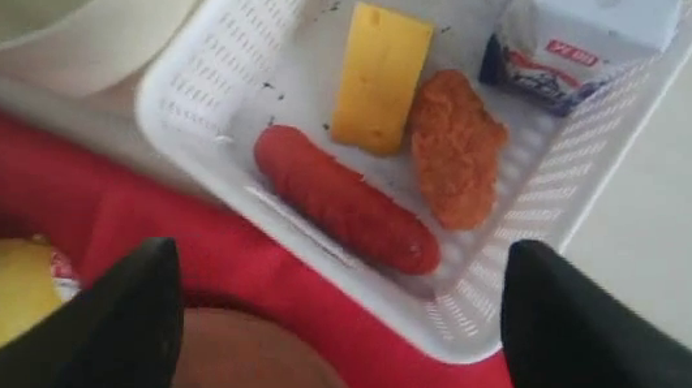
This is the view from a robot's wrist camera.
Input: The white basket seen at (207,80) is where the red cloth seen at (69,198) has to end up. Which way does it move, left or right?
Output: right
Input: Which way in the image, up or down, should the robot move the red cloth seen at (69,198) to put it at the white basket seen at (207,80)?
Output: up
